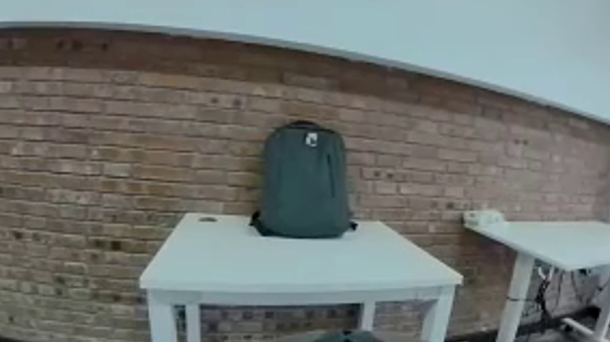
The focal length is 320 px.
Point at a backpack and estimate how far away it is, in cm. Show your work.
Location: (305, 201)
Edges: (264, 179), (345, 179)
Size in pixels = 345 - 264 = 81 px
True size ~ 27.2 cm
Distance = focal length * true size / size in pixels = 320 * 27.2 / 81 = 107.5 cm
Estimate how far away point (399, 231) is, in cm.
142.2
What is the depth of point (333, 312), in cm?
136.5
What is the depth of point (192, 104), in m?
1.142
